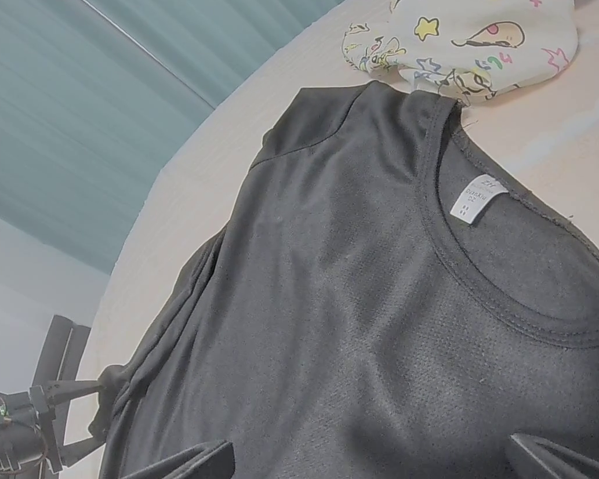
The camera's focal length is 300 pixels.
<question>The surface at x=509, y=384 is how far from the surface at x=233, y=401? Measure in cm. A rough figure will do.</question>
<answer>17 cm.</answer>
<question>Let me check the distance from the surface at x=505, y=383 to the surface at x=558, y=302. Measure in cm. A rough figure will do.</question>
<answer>4 cm.</answer>
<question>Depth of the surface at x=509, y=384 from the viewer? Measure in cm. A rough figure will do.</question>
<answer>8 cm.</answer>
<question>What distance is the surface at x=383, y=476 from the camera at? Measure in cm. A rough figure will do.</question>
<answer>9 cm.</answer>
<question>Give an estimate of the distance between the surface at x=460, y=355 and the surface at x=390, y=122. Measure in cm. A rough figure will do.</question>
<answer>18 cm.</answer>
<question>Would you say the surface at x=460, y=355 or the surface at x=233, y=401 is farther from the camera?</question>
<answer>The surface at x=233, y=401.</answer>
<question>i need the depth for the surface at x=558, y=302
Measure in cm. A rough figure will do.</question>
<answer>9 cm.</answer>
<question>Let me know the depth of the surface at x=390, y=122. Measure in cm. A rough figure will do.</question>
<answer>22 cm.</answer>
